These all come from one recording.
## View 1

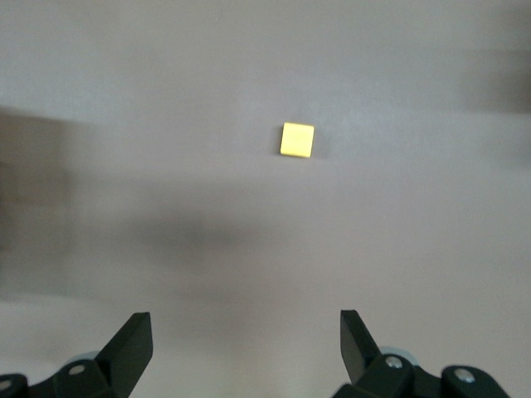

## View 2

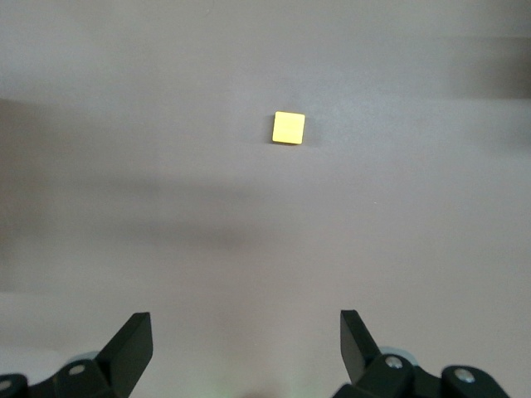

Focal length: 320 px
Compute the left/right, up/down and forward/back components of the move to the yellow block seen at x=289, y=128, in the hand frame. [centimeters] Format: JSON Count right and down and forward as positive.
{"right_cm": 5.2, "down_cm": -13.7, "forward_cm": 39.6}
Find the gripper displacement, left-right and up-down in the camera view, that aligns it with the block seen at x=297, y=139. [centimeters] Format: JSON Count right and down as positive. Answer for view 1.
{"right_cm": 6.3, "down_cm": -11.6}
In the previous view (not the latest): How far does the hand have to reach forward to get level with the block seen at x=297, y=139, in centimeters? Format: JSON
{"estimate_cm": 38.0}
